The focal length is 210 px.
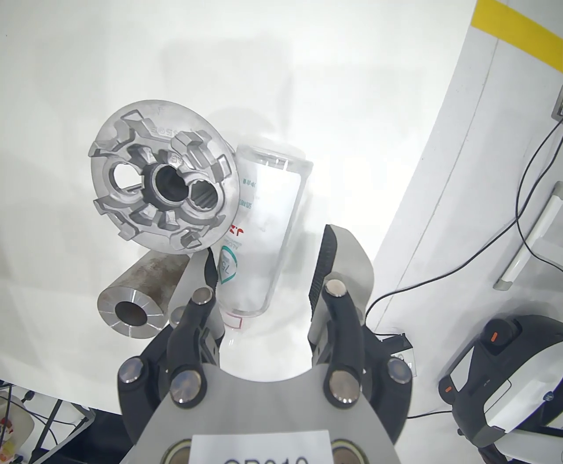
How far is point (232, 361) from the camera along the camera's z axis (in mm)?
192

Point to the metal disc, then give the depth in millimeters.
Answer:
[164, 176], 80 millimeters

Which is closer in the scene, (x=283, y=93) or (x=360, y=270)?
(x=360, y=270)

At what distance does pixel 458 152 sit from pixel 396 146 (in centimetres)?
84.8

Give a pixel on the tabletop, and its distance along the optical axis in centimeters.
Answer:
(66, 88), 10.8 centimeters

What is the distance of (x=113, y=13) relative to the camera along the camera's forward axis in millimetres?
94

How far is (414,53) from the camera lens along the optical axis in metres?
0.104

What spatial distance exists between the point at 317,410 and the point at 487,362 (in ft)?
4.757

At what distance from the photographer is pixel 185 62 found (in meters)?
0.105

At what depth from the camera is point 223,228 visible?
0.277 feet

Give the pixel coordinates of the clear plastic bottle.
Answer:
[269,197]

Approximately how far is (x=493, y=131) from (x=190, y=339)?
1.068 meters

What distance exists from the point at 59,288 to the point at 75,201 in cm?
8.8

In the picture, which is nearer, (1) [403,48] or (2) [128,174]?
(1) [403,48]

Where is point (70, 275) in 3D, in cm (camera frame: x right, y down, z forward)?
(-16.7, 3.7, 16.0)

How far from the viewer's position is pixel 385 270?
0.878m

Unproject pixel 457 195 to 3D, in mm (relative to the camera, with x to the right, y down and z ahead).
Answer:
(666, -122, 773)

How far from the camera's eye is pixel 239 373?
19.8 cm

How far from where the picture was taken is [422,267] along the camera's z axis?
878 millimetres
